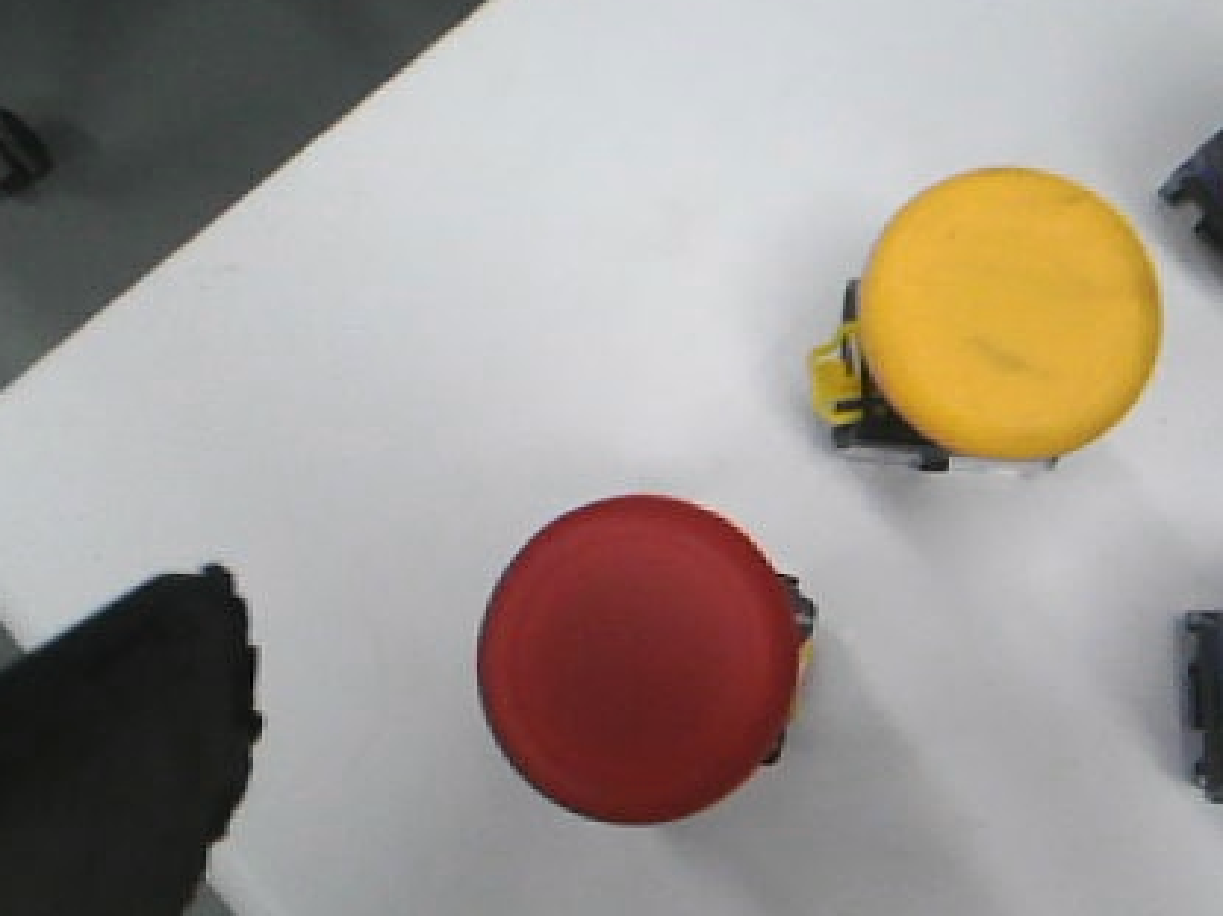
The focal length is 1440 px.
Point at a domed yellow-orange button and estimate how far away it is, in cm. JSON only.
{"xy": [1006, 293], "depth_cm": 18.1}
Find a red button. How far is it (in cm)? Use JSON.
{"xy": [638, 646], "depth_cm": 17.2}
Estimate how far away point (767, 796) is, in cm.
24.0
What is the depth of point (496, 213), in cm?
25.8
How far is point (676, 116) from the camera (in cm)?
26.2
